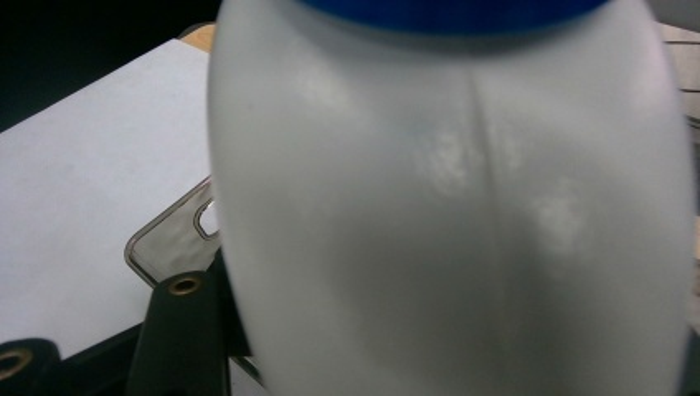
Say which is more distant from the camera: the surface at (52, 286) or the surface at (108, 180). the surface at (108, 180)
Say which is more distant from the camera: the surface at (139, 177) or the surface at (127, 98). the surface at (127, 98)
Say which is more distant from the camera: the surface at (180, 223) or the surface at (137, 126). the surface at (137, 126)
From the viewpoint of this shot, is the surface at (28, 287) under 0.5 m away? yes
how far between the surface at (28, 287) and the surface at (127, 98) around 0.193 m
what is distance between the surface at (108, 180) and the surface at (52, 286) around 0.089 m
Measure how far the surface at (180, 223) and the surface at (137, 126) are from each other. around 0.196 m
